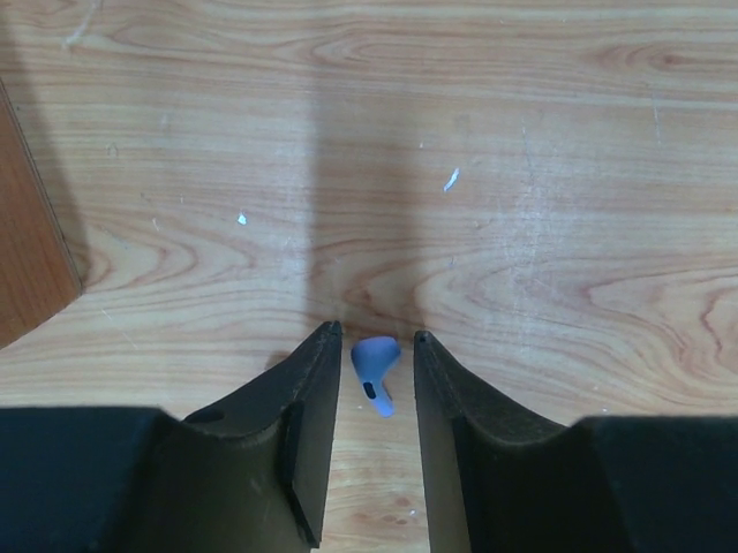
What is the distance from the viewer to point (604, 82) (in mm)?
120

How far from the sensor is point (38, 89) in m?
0.125

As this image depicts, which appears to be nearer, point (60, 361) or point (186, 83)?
point (186, 83)

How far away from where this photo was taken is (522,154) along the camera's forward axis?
5.04 inches

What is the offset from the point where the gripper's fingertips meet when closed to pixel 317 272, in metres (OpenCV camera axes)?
(-0.018, -0.021, -0.005)

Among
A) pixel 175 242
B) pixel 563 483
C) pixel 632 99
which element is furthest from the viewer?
pixel 175 242

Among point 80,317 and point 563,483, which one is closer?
point 563,483

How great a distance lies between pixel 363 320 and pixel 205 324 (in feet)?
0.177

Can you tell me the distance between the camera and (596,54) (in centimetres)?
11.7

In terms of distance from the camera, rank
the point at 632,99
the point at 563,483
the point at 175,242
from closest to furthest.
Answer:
the point at 563,483 < the point at 632,99 < the point at 175,242

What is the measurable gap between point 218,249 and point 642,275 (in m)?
0.134

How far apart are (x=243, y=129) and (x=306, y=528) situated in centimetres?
10.3

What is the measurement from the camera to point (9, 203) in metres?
0.123

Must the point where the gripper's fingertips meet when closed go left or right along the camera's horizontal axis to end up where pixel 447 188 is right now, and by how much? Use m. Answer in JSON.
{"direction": "right", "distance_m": 0.022}

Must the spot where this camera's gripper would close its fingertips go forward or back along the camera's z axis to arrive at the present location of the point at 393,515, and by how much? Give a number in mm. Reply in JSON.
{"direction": "forward", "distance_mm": 35}

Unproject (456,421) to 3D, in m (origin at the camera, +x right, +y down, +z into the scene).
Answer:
(0.013, 0.023, 0.073)

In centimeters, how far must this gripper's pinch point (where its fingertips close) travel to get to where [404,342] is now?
1.1

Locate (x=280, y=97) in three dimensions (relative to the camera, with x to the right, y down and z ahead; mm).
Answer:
(-26, -51, 124)

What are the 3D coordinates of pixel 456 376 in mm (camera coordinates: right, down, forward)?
(17, 21, 98)

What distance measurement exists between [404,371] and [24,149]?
0.135 meters

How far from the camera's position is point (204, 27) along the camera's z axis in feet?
0.388

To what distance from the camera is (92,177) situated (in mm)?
135

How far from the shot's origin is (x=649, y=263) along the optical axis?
13.9 centimetres

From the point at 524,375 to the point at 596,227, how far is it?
55 mm

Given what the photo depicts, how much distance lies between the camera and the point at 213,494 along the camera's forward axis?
0.048m

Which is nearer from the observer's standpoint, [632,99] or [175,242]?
[632,99]
